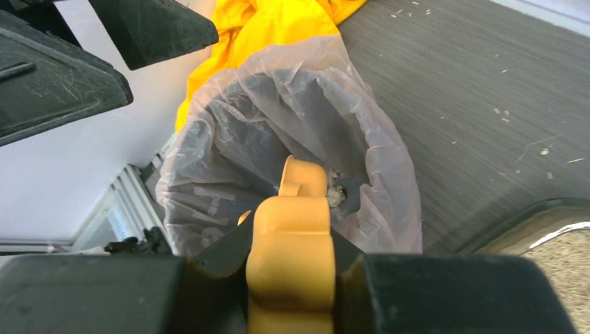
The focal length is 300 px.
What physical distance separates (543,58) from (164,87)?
723 mm

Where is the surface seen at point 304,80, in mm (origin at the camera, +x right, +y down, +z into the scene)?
(12, -82, 272)

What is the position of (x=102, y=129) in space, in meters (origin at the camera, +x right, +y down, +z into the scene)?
(-0.431, -0.096, 0.682)

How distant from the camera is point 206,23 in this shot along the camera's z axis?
188mm

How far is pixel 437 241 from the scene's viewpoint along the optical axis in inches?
16.66

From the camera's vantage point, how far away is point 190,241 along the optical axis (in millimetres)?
321

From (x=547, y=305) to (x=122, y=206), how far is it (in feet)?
2.794

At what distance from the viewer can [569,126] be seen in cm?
38.5

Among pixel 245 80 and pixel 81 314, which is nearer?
pixel 81 314

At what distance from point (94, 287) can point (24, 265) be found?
0.46 inches

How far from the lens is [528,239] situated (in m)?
0.314

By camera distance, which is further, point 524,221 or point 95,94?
point 524,221

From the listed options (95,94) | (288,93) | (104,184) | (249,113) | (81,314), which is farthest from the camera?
(104,184)

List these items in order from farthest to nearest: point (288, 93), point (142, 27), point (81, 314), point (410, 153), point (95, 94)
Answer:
point (410, 153) > point (288, 93) > point (142, 27) > point (95, 94) > point (81, 314)

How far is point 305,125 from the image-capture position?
0.314 metres

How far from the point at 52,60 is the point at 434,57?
20.29 inches

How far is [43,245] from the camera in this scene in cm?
74.5

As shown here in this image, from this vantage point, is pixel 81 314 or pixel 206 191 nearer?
pixel 81 314

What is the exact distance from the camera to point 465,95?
45.1 cm

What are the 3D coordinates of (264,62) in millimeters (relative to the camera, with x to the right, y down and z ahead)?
(-26, -106, 295)

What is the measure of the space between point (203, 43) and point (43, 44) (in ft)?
0.328

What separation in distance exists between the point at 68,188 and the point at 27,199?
0.254ft

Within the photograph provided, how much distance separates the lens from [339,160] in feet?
1.176
